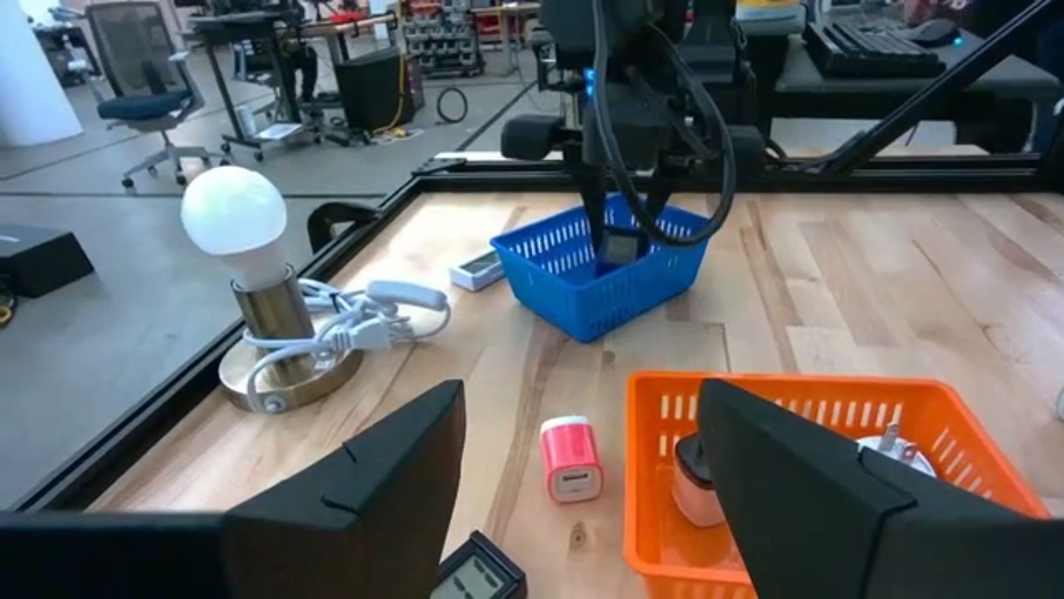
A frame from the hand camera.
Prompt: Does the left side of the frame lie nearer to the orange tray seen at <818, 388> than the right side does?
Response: no

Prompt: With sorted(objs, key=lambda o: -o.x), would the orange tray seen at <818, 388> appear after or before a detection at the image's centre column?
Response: before

